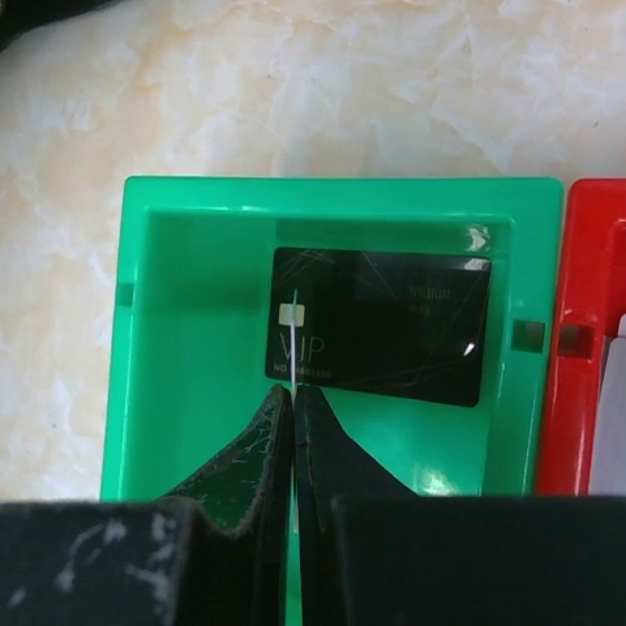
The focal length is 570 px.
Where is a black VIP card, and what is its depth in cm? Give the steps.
Position in the image: (399, 327)
Edges: (370, 393), (383, 252)
Size in pixels = sqrt((383 - 370)^2 + (393 - 252)^2) = 142 px
Actual size: about 5.3 cm
Distance = focal length * actual size / size in pixels = 570 * 5.3 / 142 = 21.3 cm
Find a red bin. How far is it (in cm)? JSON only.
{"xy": [594, 261], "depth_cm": 11.7}
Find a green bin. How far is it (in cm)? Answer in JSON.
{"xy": [189, 339], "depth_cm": 18.6}
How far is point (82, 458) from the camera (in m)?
0.274
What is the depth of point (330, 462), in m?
0.091
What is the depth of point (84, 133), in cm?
27.6
